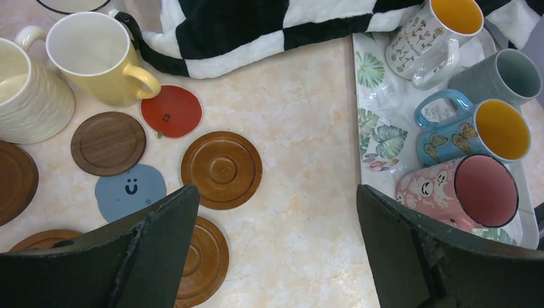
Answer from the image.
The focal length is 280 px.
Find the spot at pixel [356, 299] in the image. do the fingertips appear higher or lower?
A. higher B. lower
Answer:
A
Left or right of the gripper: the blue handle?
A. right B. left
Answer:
A
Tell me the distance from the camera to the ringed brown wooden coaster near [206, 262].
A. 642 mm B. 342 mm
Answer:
B
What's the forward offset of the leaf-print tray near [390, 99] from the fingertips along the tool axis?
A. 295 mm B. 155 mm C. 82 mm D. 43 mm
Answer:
A
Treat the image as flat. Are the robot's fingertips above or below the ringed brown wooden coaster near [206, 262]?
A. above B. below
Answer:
A
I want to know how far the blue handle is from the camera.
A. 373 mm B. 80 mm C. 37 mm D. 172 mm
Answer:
A
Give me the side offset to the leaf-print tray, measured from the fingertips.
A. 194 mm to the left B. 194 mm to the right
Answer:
B
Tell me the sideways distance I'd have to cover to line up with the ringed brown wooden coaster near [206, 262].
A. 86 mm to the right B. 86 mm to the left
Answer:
B
